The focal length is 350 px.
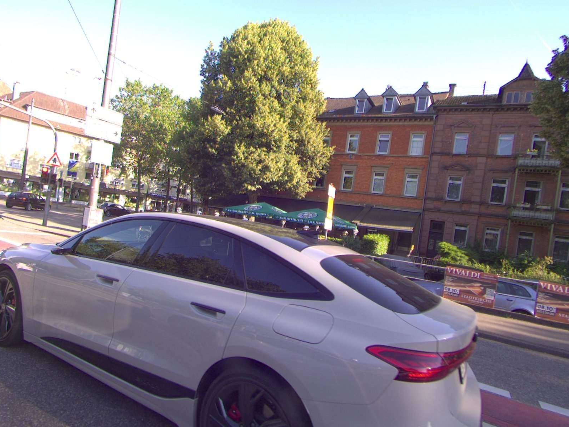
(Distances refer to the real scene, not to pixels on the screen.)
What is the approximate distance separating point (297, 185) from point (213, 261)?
24705 millimetres

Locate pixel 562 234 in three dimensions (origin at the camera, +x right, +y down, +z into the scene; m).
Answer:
(19.69, 1.46, 26.12)

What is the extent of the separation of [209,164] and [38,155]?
41.9 m

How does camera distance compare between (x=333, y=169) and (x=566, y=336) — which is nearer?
(x=566, y=336)

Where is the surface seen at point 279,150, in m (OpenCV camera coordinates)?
(-0.42, -4.65, 27.16)

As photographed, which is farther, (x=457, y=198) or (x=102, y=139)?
(x=457, y=198)

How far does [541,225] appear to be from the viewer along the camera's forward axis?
26589 mm

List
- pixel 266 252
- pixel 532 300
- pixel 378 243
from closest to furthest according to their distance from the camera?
1. pixel 266 252
2. pixel 532 300
3. pixel 378 243

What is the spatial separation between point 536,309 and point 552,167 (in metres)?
21.5

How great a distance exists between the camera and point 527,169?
26744 mm

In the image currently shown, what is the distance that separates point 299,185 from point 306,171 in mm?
6475

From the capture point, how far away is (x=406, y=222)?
93.5 feet

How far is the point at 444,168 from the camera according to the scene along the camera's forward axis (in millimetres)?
29716

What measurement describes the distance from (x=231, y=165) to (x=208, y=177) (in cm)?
668

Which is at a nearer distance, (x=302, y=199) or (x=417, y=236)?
(x=417, y=236)

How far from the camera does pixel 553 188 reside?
2656 centimetres

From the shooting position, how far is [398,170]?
3143 centimetres

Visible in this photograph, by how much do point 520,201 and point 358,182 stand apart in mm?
12323

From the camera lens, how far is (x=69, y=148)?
56.1 metres

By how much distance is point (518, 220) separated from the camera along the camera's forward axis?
85.7ft

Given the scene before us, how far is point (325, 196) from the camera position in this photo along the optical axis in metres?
34.2

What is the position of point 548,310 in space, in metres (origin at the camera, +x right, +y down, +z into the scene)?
(6.27, 2.22, 8.70)

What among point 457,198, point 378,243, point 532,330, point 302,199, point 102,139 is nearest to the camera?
point 532,330
